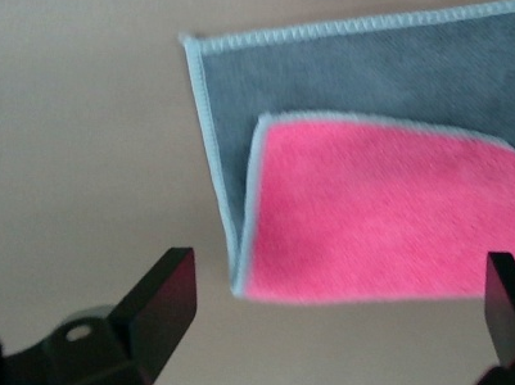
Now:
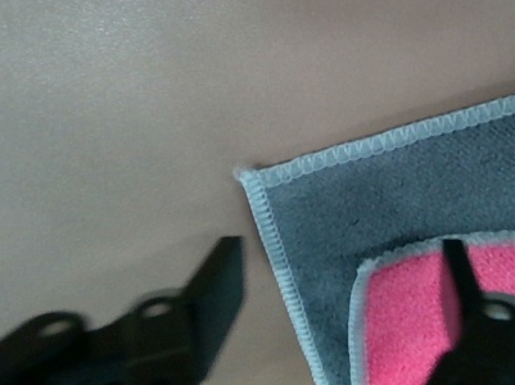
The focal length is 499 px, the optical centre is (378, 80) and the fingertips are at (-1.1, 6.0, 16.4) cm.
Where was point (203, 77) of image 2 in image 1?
out of view
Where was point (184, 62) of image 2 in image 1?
out of view
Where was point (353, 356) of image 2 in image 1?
[249, 191]
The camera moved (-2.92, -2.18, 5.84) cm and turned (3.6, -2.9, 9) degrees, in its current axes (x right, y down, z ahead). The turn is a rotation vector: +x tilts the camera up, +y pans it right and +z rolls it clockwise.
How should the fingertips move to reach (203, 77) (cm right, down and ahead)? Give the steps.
In image 1: out of view, so can't triangulate
Depth by eye ~ 15.7 cm
Right of the camera = (x - centre x) * depth / focal length = (203 - 378) * 15.7 / 499 = -5.5 cm
Down from the camera = (y - centre y) * depth / focal length = (77 - 80) * 15.7 / 499 = -0.1 cm
Offset = (right, down, depth) - fingertips = (-5.5, -0.1, 15.7) - (-1.1, 6.0, 16.4) = (-4.4, -6.1, -0.7) cm
Between the fingers? no
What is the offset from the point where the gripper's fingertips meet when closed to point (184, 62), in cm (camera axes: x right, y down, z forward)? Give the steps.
In image 1: out of view, so can't triangulate
Depth by eye ~ 15.5 cm
Right of the camera = (x - centre x) * depth / focal length = (184 - 378) * 15.5 / 499 = -6.0 cm
Down from the camera = (y - centre y) * depth / focal length = (62 - 80) * 15.5 / 499 = -0.6 cm
Offset = (right, down, depth) - fingertips = (-6.0, -0.6, 15.5) - (-1.1, 6.0, 16.4) = (-4.9, -6.6, -0.9) cm
Between the fingers? no
